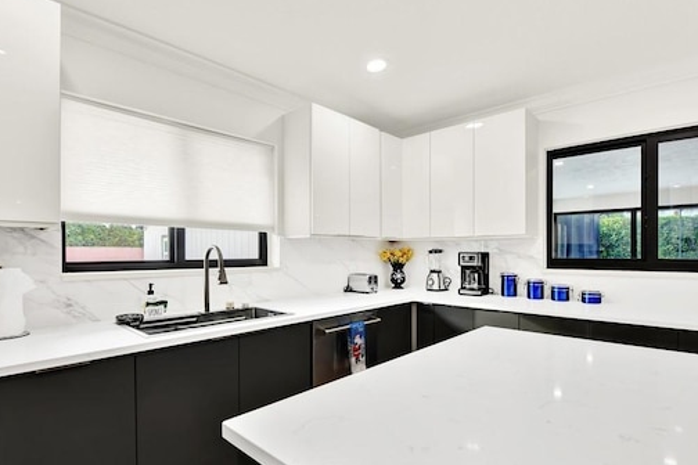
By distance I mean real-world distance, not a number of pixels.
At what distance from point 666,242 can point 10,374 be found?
3.64m

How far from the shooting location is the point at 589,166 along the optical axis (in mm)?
3142

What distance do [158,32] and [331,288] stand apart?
7.02 ft

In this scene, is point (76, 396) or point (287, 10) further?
point (287, 10)

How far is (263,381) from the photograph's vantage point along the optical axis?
81.4 inches

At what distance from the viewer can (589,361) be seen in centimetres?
117

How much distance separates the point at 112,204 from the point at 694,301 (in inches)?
140

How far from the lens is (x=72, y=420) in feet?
4.75

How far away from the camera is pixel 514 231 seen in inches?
116

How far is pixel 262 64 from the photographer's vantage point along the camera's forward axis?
8.43 ft

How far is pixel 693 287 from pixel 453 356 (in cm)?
228

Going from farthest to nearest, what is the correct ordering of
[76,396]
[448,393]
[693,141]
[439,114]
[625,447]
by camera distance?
1. [439,114]
2. [693,141]
3. [76,396]
4. [448,393]
5. [625,447]

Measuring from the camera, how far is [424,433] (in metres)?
0.72

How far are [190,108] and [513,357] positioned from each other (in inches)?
91.5

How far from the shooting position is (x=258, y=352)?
80.7 inches

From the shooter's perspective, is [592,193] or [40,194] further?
[592,193]

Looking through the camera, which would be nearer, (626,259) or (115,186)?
(115,186)

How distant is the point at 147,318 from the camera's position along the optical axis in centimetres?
212

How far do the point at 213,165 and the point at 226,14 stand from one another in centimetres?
91

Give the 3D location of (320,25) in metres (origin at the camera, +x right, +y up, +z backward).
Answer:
(-0.15, 1.09, -2.14)

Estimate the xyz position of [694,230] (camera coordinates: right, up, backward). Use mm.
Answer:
(2289, 8, -2644)

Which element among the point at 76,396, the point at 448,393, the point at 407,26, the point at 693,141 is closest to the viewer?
the point at 448,393

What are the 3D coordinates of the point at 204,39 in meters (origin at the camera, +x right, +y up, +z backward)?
(-0.81, 1.08, -2.27)
